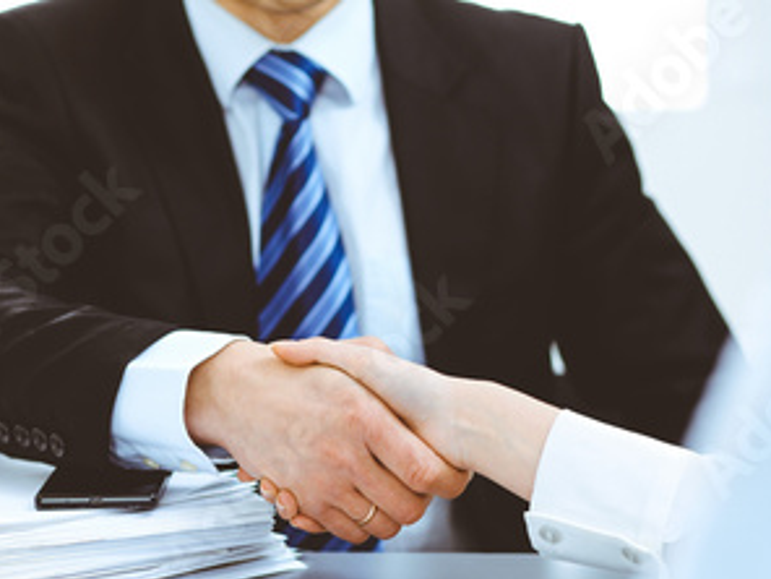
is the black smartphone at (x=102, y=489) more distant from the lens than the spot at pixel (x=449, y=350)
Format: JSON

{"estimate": false}

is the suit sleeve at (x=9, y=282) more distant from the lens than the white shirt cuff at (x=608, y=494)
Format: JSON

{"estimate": true}

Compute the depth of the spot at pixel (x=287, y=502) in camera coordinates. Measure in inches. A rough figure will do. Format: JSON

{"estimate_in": 54}

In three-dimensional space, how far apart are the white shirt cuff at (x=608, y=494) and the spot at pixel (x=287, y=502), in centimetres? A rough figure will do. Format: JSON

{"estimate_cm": 24}

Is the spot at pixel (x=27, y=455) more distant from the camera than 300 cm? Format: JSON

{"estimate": false}

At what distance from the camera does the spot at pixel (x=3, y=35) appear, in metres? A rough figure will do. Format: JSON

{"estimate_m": 1.72}

